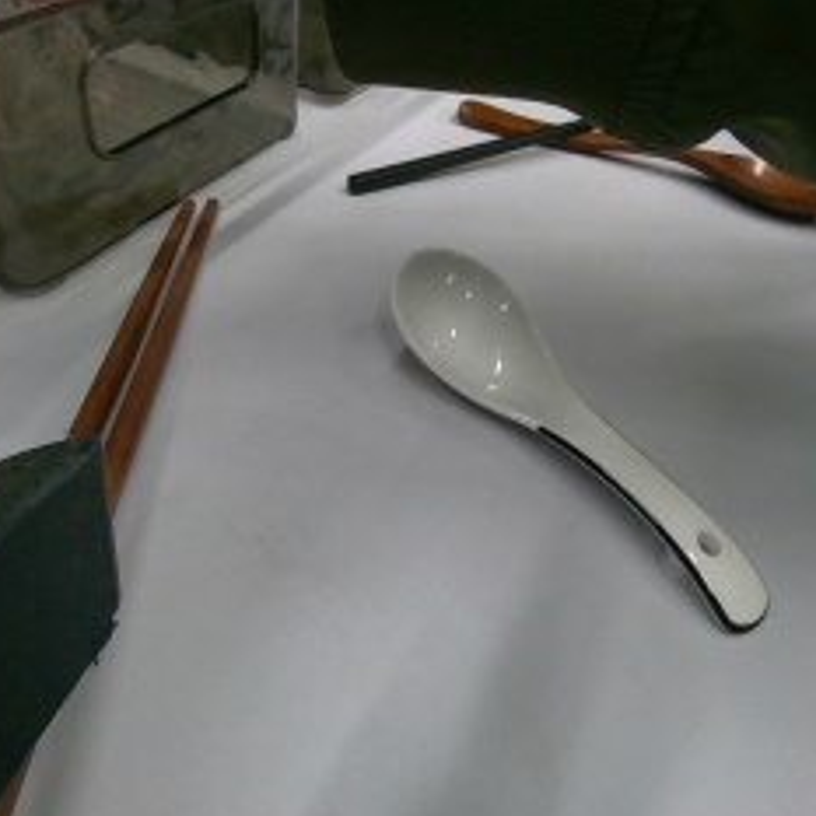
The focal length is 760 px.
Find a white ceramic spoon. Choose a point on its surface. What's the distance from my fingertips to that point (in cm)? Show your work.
Where the fingertips would meet: at (478, 463), depth ≈ 11.4 cm
White ceramic spoon: at (544, 404), depth ≈ 20.7 cm
Forward = object depth - fingertip depth = 20.7 - 11.4 = 9.3 cm
Right of the fingertips ≈ 2.6 cm
Down from the fingertips ≈ -1.0 cm
Straight-line distance = sqrt(forward^2 + right^2 + down^2) = sqrt(9.3^2 + 2.6^2 + (-1.0)^2) = 9.7 cm
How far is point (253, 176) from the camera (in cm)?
29.0
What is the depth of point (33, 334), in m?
0.216
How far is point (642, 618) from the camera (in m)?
0.178
